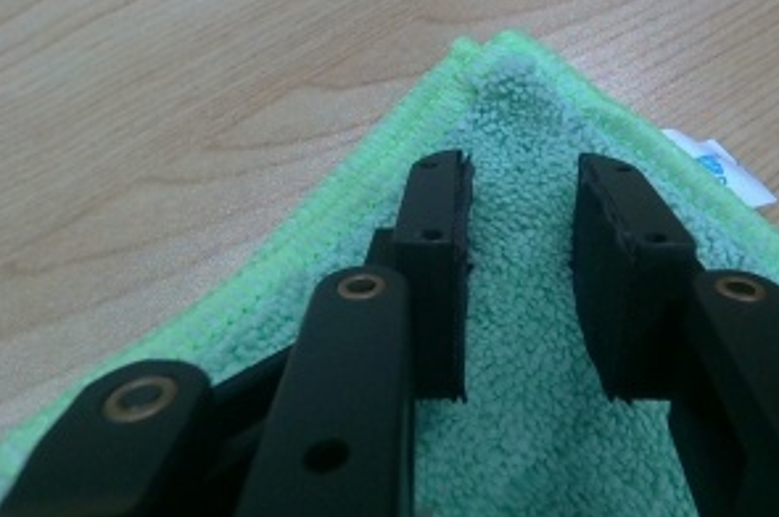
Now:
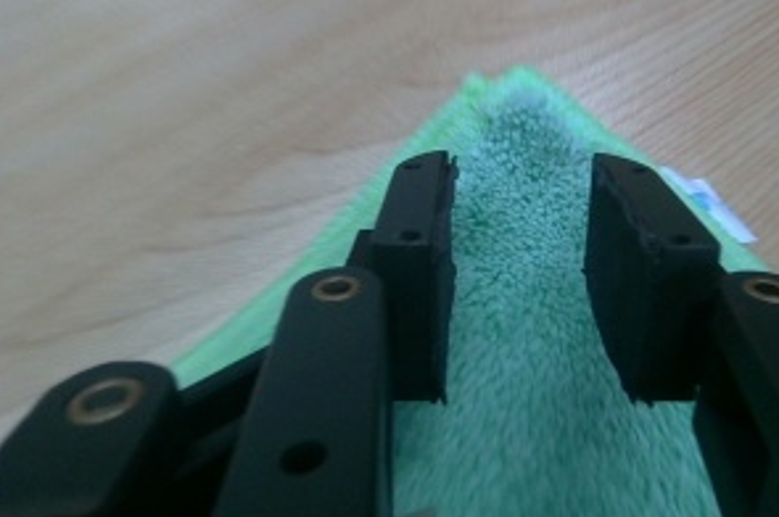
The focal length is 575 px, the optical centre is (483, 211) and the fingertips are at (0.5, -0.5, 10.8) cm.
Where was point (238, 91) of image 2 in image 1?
[250, 21]
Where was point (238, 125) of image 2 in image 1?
[249, 57]
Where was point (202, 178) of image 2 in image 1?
[209, 110]
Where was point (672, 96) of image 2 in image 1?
[708, 42]
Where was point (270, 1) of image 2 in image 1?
out of view
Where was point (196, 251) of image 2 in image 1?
[202, 185]
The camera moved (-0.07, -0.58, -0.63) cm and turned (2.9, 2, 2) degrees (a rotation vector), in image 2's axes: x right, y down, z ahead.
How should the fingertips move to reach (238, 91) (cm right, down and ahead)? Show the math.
Match in image 1: (250, 21)
Lens distortion: small
With the camera's turn undone = (250, 21) rotated by (-2.9, -2, -2) degrees = (224, 59)
Shift in y = 59 - 91 = -32 px
Pixels from centre = 59 - 211 = -152 px
Depth = (focal length · move down - pixels from centre · move ahead) / shift = (575 · (-0.58) - (-152) · (-0.63)) / (-32) = (-333.5 - 95.76) / (-32) = -429.26 / (-32) = 13.4 cm
Right of the camera = (x - centre x) · depth / focal length = (238 - 483) · 13.4 / 575 = -5.7 cm
Down from the camera = (y - centre y) · depth / focal length = (91 - 211) · 13.4 / 575 = -2.8 cm
Offset = (right, down, depth) - fingertips = (-5.7, -2.8, 13.4) - (0.5, -0.5, 10.8) = (-6.2, -2.3, 2.6) cm
Would closing now pinch that exact spot? no
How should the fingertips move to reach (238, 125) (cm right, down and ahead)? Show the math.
Match in image 1: (249, 57)
Lens distortion: small
With the camera's turn undone = (249, 57) rotated by (-2.9, -2, -2) degrees = (223, 94)
Shift in y = 94 - 125 = -31 px
Pixels from centre = 94 - 211 = -117 px
Depth = (focal length · move down - pixels from centre · move ahead) / shift = (575 · (-0.58) - (-117) · (-0.63)) / (-31) = (-333.5 - 73.71) / (-31) = -407.21 / (-31) = 13.1 cm
Right of the camera = (x - centre x) · depth / focal length = (238 - 483) · 13.1 / 575 = -5.6 cm
Down from the camera = (y - centre y) · depth / focal length = (125 - 211) · 13.1 / 575 = -2.0 cm
Offset = (right, down, depth) - fingertips = (-5.6, -2.0, 13.1) - (0.5, -0.5, 10.8) = (-6.1, -1.5, 2.3) cm
Would closing now pinch that exact spot? no
